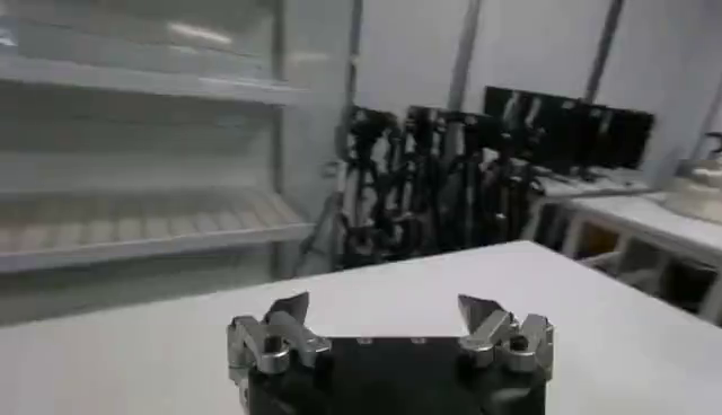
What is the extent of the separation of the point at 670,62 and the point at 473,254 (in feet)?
10.261

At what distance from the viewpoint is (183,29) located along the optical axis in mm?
1077

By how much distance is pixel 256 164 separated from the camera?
4.245ft

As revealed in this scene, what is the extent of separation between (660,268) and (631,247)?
24.9 centimetres

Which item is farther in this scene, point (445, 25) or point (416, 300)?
point (445, 25)

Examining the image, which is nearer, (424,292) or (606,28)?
(424,292)

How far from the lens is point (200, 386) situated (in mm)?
417

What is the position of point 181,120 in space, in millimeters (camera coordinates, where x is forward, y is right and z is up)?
(1132, -553, 282)

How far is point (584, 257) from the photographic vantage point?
7.680 feet

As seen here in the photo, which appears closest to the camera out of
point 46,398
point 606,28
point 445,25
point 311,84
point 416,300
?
point 46,398

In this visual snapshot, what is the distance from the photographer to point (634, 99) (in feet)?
9.061

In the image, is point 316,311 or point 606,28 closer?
point 316,311

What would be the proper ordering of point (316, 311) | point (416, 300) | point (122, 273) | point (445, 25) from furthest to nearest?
point (445, 25) > point (122, 273) > point (416, 300) > point (316, 311)

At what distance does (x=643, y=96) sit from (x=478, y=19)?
5.915 ft

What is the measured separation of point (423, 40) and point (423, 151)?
67.4 centimetres

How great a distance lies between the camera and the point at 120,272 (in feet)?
3.767

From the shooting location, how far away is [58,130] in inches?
38.86

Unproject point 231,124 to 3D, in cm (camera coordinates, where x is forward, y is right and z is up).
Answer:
(121.3, -42.5, 28.6)

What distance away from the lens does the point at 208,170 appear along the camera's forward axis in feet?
4.007

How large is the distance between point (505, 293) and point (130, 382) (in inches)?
23.89

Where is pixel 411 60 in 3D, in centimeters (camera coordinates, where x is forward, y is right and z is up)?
(174.4, 23.0, 71.4)

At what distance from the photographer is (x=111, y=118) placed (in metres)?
1.039

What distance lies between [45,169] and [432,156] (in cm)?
120.6
